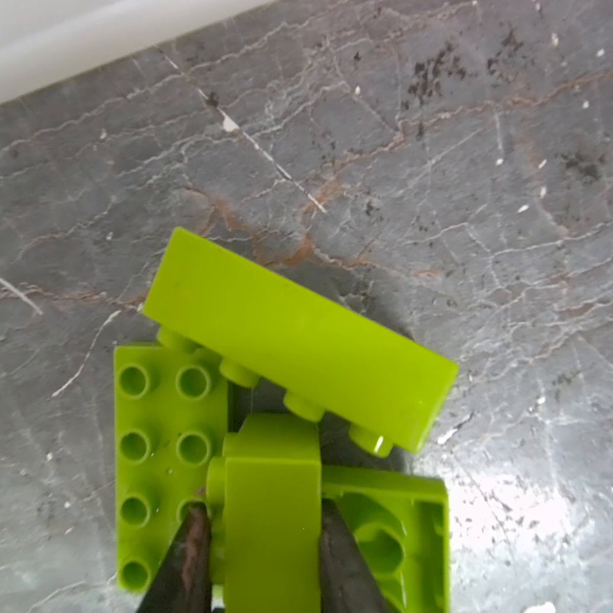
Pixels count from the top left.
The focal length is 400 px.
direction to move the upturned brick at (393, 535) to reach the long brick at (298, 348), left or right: left
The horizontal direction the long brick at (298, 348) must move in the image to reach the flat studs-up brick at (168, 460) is left.
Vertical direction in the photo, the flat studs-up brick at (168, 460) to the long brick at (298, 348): up.
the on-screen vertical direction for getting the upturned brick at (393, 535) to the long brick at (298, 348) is up
